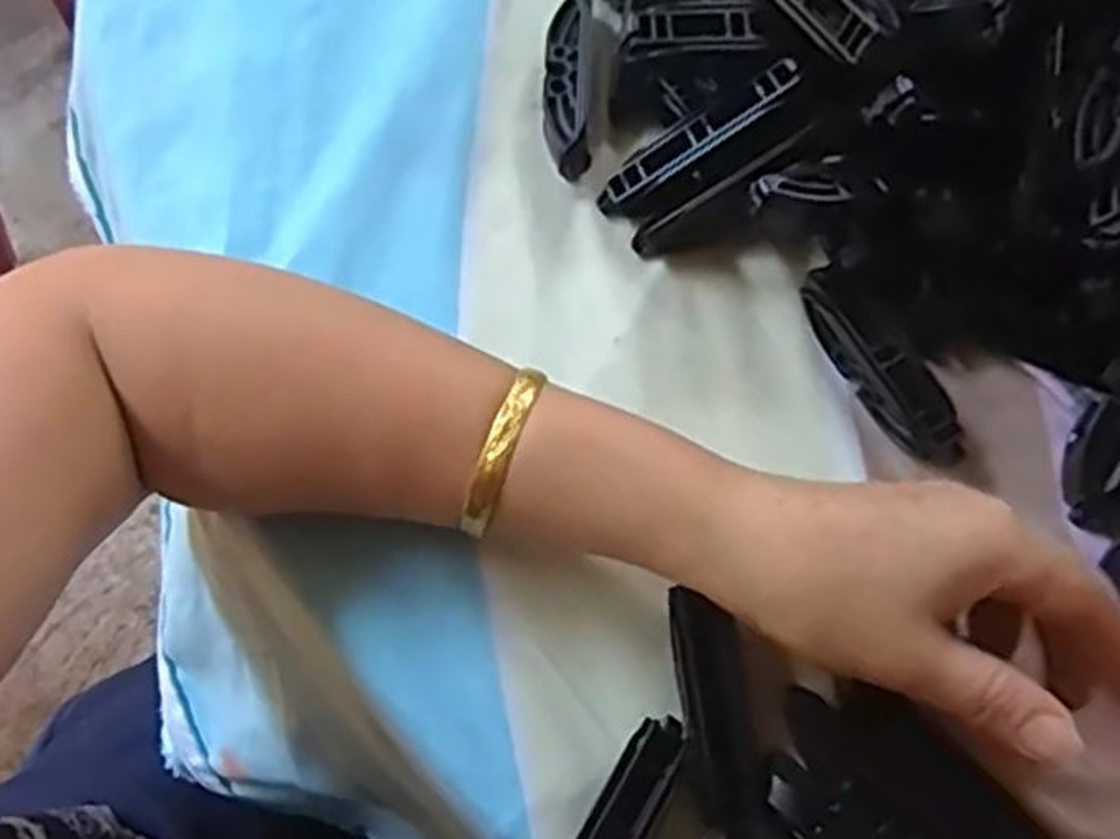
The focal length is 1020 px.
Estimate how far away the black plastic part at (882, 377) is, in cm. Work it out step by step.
Opposite edges: (817, 268), (949, 466)
Real size ≈ 8.4 cm
Size in the image = √((949 − 817)² + (466 − 268)²) = 238 px
Distance from the camera = focal length × real size ÷ size in the image = 1020 × 8.4 ÷ 238 = 36.0 cm
